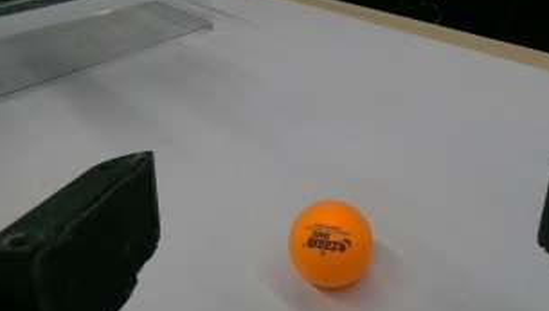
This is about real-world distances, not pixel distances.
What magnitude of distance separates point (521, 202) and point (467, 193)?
31mm

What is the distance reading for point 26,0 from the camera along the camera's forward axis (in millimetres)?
349

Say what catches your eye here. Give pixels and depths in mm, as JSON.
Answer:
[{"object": "ball", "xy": [330, 243], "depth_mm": 169}]

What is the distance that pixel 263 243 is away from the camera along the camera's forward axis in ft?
0.714

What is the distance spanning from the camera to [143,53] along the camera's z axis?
0.426 m

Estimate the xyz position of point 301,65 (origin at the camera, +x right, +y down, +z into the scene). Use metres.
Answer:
(0.028, -0.090, 0.385)

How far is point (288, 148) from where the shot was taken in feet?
0.923

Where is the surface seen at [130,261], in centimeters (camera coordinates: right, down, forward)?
(-2.8, 2.0, 8.0)

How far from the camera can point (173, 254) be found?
0.714 feet

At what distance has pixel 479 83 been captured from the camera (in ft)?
1.103

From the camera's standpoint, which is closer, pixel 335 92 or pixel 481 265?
pixel 481 265

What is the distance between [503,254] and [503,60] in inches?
9.90

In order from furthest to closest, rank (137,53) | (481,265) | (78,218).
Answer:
(137,53), (481,265), (78,218)

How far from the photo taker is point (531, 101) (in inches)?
12.12

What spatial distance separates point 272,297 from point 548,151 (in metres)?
0.215

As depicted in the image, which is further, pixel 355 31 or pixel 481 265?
pixel 355 31

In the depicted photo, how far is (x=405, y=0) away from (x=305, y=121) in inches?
54.32

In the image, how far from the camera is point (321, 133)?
0.961 ft
